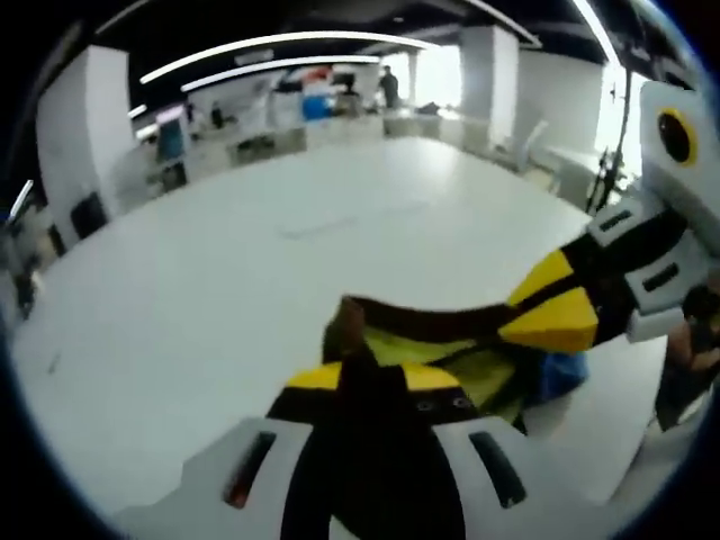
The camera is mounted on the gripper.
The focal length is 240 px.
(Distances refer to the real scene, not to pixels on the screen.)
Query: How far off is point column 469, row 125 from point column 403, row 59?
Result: Roughly 3.39 m.
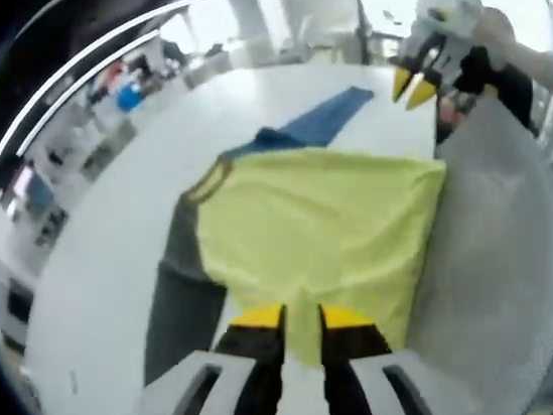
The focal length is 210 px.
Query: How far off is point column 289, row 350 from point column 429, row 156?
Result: Roughly 0.38 m.
